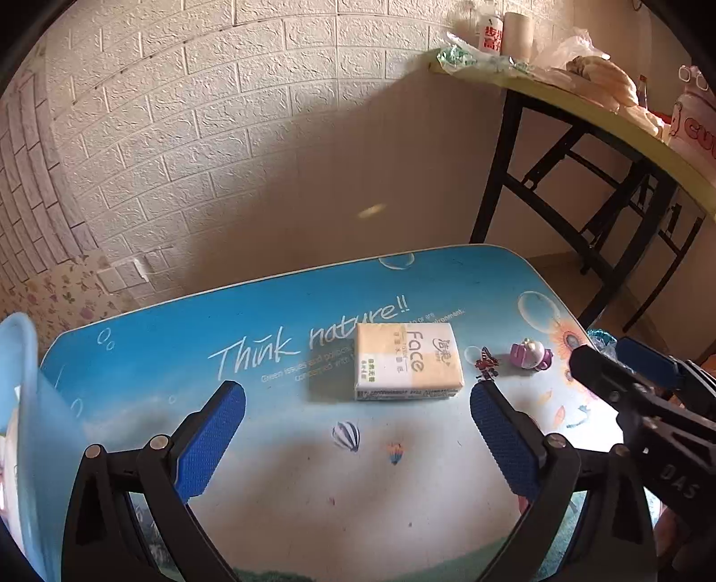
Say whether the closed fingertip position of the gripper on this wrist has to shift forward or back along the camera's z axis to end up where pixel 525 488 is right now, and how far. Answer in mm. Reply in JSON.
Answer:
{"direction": "back", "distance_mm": 74}

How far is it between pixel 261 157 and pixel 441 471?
613mm

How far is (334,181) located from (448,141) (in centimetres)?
30.4

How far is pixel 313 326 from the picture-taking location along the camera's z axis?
0.655 feet

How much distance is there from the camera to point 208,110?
0.39 meters

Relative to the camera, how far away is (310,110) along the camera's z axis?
1.502 feet

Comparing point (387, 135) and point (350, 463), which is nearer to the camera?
point (350, 463)

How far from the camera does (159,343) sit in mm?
184

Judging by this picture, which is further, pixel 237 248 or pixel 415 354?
pixel 237 248

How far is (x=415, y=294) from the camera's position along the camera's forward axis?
22.1 cm

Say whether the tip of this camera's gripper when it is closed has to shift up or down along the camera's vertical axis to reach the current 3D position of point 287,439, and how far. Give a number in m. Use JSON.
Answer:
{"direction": "down", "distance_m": 0.044}

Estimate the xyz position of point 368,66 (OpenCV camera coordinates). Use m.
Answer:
(0.024, -0.482, 0.406)

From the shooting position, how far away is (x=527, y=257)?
3.308 ft

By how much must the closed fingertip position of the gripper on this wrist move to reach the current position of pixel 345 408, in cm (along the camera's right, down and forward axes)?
(-0.7, 2.8, 2.6)

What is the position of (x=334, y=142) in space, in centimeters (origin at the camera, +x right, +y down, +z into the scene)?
(-5.0, -35.2, 52.5)

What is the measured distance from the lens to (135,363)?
0.17 metres

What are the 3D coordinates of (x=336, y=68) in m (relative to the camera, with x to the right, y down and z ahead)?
(-0.042, -0.467, 0.398)

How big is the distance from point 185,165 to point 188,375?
0.52 metres

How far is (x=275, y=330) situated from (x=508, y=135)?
2.040 feet

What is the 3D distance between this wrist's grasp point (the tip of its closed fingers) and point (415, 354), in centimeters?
4.4

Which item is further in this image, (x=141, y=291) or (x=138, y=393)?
(x=141, y=291)

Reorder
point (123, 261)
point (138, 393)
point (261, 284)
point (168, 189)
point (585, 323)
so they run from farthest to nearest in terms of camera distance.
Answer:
point (123, 261)
point (168, 189)
point (585, 323)
point (261, 284)
point (138, 393)

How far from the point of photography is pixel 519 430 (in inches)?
2.85

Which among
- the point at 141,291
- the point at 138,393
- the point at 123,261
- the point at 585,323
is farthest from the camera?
the point at 141,291

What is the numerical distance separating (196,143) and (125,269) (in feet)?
1.40

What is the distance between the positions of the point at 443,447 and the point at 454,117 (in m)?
0.68

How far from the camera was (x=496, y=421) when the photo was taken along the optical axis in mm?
86
